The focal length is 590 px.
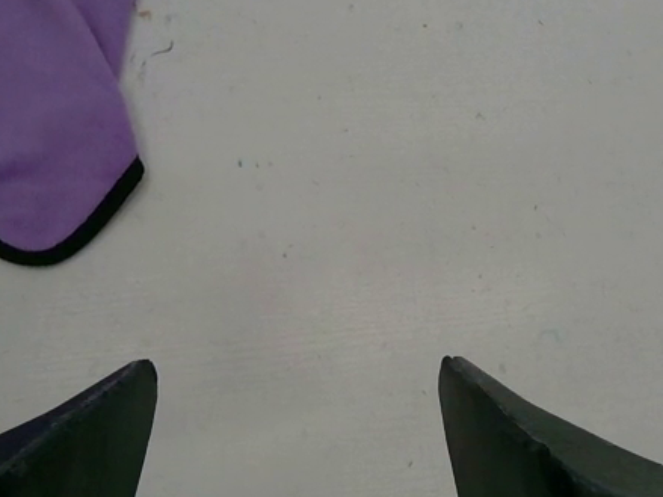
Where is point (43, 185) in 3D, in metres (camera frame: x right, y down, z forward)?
(-0.166, -0.036, 0.339)

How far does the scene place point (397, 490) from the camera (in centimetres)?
32.1

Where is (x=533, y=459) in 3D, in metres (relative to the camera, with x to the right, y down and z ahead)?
(0.029, 0.030, 0.083)

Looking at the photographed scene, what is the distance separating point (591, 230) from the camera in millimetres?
375

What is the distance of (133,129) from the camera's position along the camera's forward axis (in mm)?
359

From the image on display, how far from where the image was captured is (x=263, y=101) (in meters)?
0.373

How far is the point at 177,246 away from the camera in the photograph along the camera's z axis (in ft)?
1.125

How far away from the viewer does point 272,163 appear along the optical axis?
0.363 m

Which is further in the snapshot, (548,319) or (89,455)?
(548,319)

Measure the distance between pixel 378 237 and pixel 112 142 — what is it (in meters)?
0.167

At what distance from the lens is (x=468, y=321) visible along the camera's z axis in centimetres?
35.0

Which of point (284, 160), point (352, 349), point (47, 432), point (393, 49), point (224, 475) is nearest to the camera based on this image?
point (47, 432)

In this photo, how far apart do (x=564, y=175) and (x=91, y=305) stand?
30.2cm

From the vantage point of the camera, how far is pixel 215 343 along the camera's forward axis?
1.086ft

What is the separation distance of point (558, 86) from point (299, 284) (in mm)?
223

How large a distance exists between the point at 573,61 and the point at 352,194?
185 millimetres

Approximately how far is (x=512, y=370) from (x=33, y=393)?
0.270m

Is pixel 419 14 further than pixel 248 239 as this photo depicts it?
Yes

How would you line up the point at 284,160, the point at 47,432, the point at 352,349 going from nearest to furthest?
the point at 47,432
the point at 352,349
the point at 284,160

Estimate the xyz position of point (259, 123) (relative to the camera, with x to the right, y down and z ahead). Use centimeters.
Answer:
(-4.5, -7.8, 36.9)

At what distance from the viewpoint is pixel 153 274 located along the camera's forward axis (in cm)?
33.7

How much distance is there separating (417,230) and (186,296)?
14.3 cm

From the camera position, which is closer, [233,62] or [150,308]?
[150,308]
